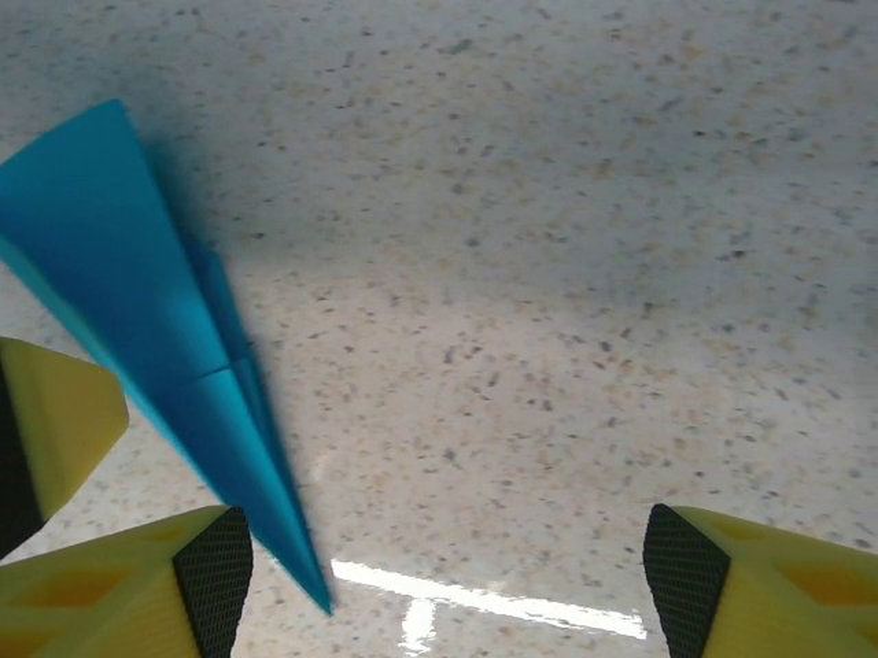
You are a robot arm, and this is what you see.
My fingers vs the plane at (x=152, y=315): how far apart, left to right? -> Should be 10.1 cm left.
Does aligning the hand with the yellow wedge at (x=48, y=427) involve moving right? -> nope
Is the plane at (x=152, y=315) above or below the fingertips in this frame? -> The plane at (x=152, y=315) appears above the fingertips in the frame.
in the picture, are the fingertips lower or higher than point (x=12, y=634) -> In the picture, the fingertips appear higher than point (x=12, y=634).
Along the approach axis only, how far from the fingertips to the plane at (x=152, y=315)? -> Roughly 9.9 cm.
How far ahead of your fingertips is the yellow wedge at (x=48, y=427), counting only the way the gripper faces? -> Estimated 1.7 cm.
